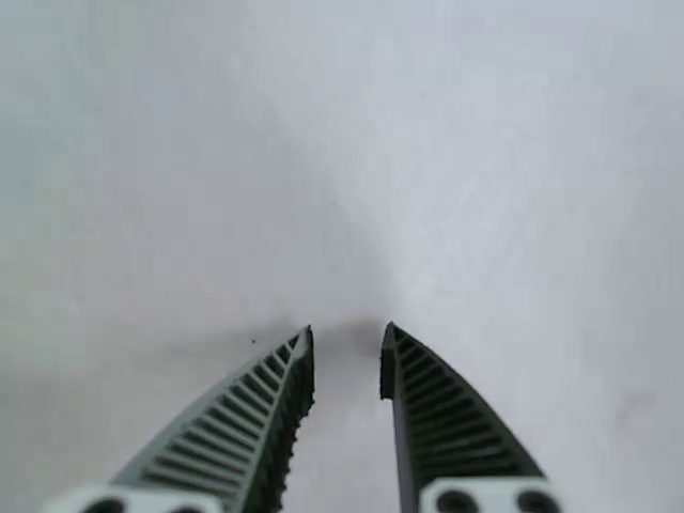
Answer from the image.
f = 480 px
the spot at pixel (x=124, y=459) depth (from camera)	4.8 in.
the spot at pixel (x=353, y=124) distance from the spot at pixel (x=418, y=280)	1.7 in.
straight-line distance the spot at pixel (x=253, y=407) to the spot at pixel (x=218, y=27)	3.4 in.
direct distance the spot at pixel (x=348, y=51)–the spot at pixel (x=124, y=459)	4.6 in.
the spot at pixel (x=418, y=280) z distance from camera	4.9 in.
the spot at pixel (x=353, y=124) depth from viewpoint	4.7 in.
